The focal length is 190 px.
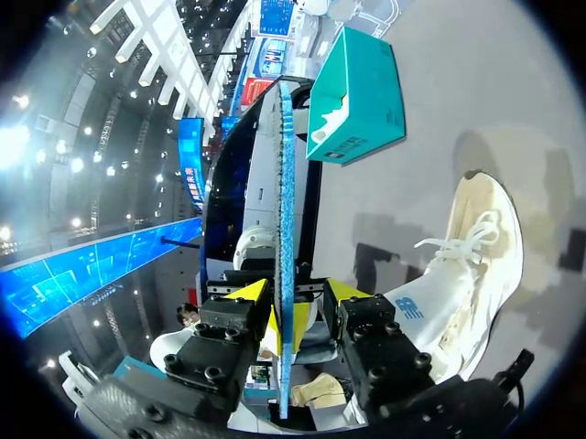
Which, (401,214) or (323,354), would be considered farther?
(323,354)

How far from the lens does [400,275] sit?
0.331 m

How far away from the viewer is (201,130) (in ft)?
18.571

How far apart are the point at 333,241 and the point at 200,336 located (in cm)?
67.7

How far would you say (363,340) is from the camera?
0.063 m

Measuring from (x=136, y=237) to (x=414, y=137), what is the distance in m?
6.570

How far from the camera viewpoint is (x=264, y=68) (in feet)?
17.927

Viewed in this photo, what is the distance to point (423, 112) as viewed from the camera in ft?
0.916

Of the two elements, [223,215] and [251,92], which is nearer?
[223,215]

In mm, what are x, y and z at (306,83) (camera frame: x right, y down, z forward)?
(146, -2029, 2630)

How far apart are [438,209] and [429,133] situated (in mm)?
138

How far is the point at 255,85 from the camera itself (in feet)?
18.372

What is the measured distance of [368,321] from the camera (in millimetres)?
72

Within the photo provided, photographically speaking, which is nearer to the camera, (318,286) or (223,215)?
(318,286)

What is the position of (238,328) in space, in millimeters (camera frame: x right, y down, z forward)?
(-25, 50, 69)

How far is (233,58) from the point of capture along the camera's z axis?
5.874m

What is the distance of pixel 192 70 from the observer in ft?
16.658

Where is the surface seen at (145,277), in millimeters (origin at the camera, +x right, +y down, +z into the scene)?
(-5213, 2305, 4851)

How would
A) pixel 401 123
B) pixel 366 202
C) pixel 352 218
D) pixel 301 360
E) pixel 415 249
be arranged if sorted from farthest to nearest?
pixel 301 360 → pixel 352 218 → pixel 366 202 → pixel 401 123 → pixel 415 249

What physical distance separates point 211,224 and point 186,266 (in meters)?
4.712

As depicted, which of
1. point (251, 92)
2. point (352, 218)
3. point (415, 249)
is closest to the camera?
point (415, 249)

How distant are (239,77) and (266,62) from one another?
4.171ft

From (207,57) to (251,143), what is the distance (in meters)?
6.695
